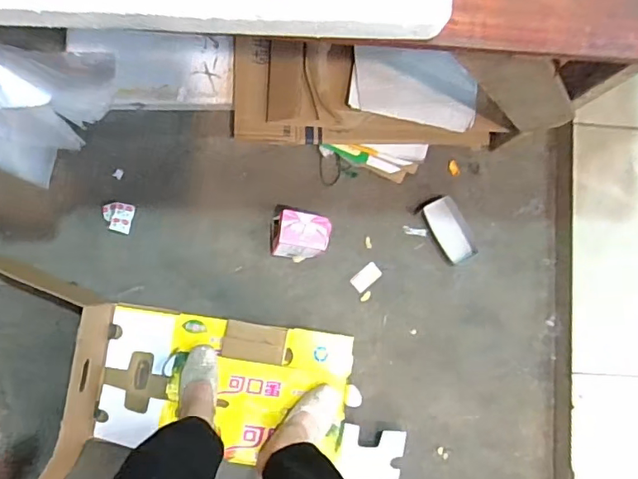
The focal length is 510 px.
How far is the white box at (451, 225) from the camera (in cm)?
127.7
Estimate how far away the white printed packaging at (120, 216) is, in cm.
126.5
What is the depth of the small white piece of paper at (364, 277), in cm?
127.8
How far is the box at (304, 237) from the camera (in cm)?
123.8
